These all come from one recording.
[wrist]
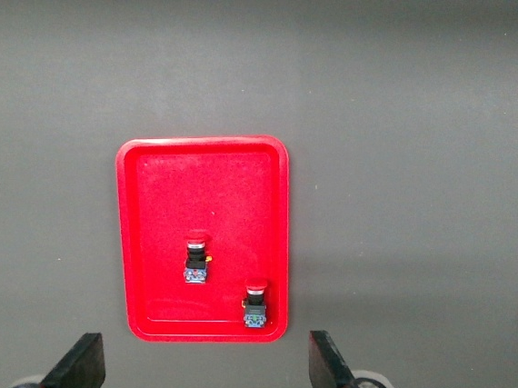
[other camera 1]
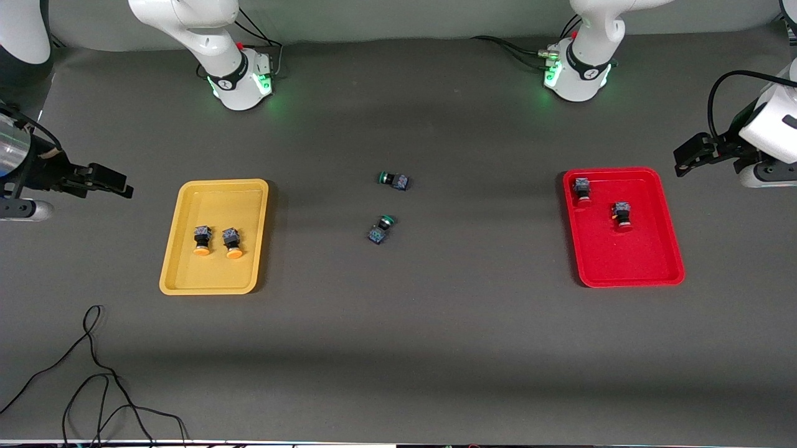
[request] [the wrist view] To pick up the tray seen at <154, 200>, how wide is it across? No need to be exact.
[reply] 270 mm
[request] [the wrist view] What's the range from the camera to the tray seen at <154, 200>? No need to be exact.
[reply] 577 mm
